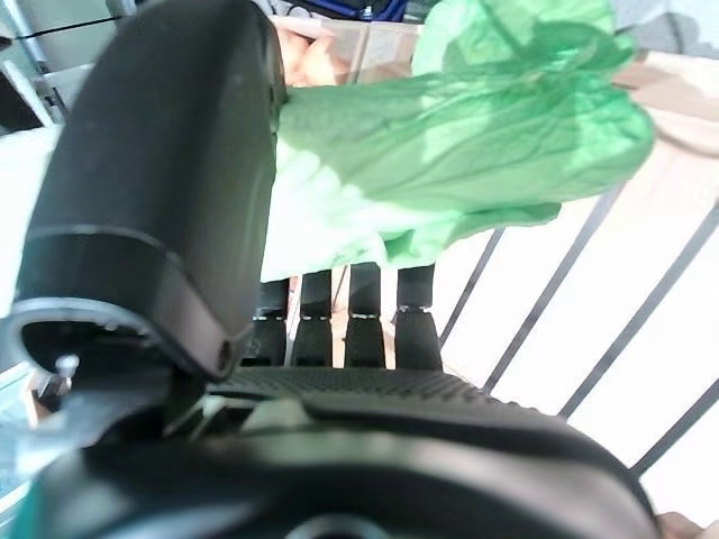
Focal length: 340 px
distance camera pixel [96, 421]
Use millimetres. About 45 mm
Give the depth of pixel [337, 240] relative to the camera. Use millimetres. About 120 mm
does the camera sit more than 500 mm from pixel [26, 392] Yes
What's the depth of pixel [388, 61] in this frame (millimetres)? About 315 mm
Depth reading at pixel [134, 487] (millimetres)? About 41 mm
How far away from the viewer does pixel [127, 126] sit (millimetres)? About 48 mm
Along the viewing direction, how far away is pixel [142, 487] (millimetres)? About 41 mm
